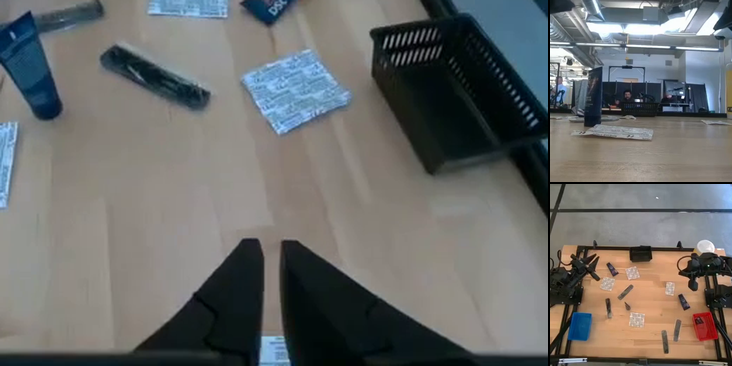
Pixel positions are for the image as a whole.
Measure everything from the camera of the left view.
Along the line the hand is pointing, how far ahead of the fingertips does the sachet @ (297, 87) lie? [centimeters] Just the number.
37.8
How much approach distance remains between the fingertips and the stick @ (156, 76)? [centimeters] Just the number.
38.1
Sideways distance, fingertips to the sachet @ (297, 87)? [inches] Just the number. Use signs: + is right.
2.2
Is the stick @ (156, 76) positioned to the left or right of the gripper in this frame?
left
